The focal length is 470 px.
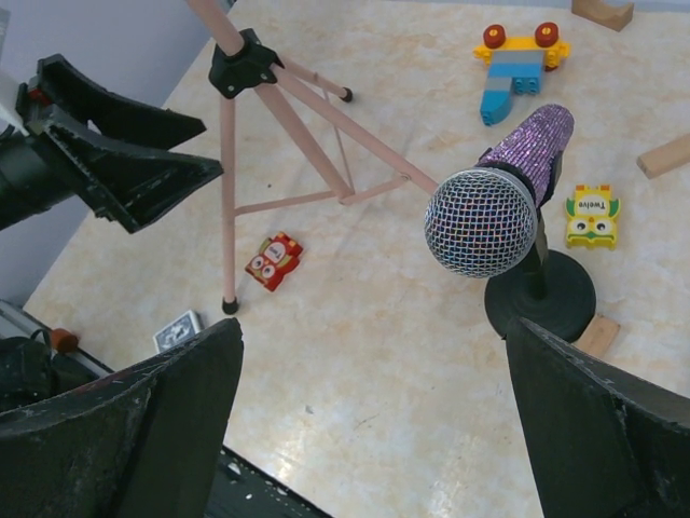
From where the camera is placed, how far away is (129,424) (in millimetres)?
85

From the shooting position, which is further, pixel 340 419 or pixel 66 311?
pixel 66 311

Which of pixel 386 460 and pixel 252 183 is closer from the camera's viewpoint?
pixel 386 460

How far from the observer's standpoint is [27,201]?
35.3cm

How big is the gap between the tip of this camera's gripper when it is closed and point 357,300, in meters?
0.409

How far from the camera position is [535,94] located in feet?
1.895

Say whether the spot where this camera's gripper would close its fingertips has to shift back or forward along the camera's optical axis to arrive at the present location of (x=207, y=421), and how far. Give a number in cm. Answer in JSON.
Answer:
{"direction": "back", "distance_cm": 2.7}

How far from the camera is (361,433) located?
1.606ft

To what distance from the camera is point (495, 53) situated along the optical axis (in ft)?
1.884

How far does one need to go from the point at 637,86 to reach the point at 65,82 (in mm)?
589

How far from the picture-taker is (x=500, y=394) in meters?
0.448

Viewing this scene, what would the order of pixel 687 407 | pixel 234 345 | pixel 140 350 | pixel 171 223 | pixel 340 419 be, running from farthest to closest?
pixel 171 223 → pixel 140 350 → pixel 340 419 → pixel 234 345 → pixel 687 407

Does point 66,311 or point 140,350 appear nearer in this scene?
point 140,350

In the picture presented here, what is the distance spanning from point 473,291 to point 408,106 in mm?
299

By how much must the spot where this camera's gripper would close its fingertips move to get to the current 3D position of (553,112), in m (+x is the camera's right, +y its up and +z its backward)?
(0.146, 0.131, -0.186)

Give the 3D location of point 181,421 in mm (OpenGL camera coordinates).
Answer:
(-36, -36, -106)

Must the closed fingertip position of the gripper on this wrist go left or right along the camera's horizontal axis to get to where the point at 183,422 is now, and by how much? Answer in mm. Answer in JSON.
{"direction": "left", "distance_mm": 45}

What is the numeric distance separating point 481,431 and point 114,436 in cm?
42.3

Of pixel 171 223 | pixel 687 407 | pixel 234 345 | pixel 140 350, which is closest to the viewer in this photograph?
pixel 687 407

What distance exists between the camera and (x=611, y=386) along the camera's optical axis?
0.281ft

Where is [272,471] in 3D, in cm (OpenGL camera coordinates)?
(-7.8, -23.0, -51.1)

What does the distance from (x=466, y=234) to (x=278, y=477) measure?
16.08 inches

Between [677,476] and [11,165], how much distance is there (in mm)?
404

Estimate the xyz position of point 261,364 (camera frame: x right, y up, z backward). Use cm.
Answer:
(-10.0, -12.7, -57.4)

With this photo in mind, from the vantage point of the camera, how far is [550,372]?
4.21 inches

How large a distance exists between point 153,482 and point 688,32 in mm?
706

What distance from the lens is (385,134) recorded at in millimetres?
650
